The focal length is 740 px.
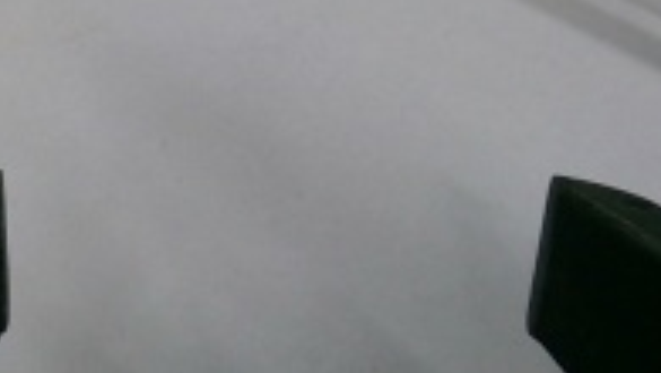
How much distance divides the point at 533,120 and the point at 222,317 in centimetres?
7.5

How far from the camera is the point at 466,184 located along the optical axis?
0.147 meters

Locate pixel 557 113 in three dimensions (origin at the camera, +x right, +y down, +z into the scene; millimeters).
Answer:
(45, -15, 159)

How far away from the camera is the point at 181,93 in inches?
6.04

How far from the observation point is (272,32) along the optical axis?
165 mm

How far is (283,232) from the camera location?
0.137m

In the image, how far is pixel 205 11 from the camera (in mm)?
167

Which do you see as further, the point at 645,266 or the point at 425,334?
the point at 425,334

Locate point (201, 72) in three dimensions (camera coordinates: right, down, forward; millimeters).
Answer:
(-28, -25, 157)

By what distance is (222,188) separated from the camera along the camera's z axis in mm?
141

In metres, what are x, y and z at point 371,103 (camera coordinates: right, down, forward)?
(0.008, -0.017, 0.156)

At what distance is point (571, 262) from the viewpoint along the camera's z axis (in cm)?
9.5

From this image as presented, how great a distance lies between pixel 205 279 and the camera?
13.1cm

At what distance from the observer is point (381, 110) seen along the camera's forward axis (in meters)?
0.155

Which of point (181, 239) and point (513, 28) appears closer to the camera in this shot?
point (181, 239)

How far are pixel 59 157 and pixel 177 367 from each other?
51mm

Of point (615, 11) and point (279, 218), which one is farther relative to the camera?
point (615, 11)

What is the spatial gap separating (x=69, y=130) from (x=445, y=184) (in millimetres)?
76

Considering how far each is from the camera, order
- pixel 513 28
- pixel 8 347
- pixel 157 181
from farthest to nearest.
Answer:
pixel 513 28 → pixel 157 181 → pixel 8 347

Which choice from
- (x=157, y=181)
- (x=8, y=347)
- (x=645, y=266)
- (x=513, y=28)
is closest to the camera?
(x=645, y=266)

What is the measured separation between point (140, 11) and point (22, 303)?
0.075 metres

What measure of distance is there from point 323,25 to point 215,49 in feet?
0.082

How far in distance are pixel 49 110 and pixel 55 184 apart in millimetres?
19
